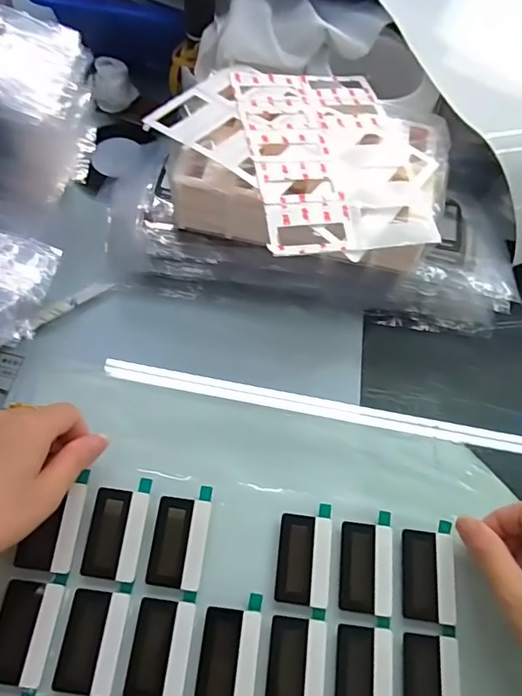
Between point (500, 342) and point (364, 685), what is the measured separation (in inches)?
13.68

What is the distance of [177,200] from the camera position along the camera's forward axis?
1.163 ft

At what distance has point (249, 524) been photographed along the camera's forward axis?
0.333 m

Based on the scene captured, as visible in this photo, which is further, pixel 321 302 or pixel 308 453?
pixel 321 302

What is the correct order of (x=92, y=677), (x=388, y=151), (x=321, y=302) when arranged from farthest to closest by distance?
(x=321, y=302), (x=388, y=151), (x=92, y=677)

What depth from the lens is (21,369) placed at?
1.227ft

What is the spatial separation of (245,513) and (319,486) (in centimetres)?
5.4

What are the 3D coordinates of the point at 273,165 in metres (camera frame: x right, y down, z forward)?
(0.008, -0.119, 0.332)

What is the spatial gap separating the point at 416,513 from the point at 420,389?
0.313ft

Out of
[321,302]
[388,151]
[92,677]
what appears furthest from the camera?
[321,302]

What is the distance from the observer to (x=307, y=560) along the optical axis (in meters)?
0.326

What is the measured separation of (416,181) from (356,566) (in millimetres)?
259

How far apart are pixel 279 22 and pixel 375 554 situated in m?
0.397

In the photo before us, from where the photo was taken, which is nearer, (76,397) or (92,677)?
(92,677)

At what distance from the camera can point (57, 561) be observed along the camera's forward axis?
313 millimetres

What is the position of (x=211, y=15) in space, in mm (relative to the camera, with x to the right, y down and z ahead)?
(-38, -254, 390)

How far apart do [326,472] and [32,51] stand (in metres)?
0.351

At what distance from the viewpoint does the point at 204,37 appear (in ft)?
1.297

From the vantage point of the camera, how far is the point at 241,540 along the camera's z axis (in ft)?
1.079

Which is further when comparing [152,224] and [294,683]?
[152,224]

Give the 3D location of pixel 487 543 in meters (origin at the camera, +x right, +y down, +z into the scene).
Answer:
(0.138, 0.119, 0.308)

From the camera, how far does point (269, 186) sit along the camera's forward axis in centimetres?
32.3

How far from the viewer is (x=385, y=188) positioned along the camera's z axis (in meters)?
0.338
